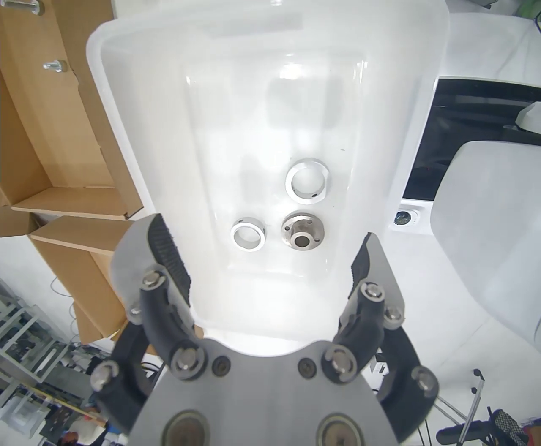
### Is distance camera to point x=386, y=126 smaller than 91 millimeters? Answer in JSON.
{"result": false}

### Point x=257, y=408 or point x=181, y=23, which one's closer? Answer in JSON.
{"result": "point x=257, y=408"}

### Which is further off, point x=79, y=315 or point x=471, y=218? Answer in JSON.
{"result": "point x=79, y=315"}

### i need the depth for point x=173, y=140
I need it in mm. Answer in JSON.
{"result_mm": 233}

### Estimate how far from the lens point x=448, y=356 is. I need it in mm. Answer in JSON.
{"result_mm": 1535}

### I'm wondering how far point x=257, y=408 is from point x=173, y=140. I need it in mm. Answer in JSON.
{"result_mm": 258}

